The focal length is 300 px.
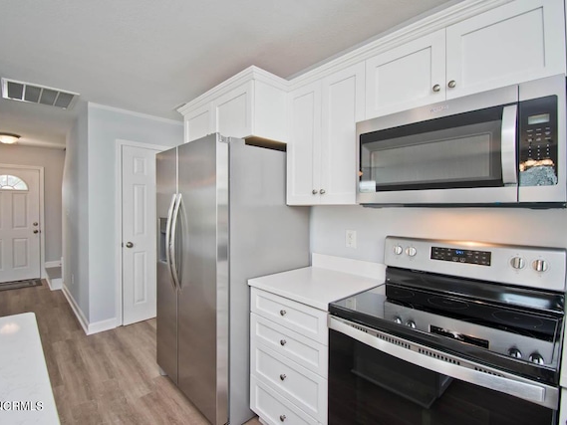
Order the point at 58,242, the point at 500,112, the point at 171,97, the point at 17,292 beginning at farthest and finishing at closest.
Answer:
1. the point at 58,242
2. the point at 17,292
3. the point at 171,97
4. the point at 500,112

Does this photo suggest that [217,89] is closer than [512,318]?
No

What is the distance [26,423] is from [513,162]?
5.44 feet

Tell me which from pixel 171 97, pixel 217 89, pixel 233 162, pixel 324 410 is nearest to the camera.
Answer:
pixel 324 410

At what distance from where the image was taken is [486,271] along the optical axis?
1432mm

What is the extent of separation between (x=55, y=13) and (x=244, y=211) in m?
1.50

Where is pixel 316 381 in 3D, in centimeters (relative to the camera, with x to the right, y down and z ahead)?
(16, 83, 148)

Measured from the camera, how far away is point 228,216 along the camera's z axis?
5.76 feet

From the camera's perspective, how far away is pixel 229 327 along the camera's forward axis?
1791 millimetres

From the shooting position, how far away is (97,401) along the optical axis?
2.04 meters

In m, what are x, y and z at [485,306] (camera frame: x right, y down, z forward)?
(0.92, 0.43, 1.41)

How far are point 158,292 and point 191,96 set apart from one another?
1.83 metres

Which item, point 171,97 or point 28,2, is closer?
point 28,2

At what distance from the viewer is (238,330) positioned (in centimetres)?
184

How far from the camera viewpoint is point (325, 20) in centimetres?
171

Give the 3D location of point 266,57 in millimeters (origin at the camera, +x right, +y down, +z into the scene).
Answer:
(-122, -1087, 2103)

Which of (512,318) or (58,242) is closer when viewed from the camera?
(512,318)

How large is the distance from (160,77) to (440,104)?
2.10 meters

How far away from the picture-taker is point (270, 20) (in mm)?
1690

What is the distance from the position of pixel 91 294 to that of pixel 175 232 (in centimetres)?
185

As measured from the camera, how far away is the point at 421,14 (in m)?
1.68

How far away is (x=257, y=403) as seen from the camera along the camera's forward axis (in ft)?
5.99

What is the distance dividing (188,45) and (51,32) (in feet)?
2.66
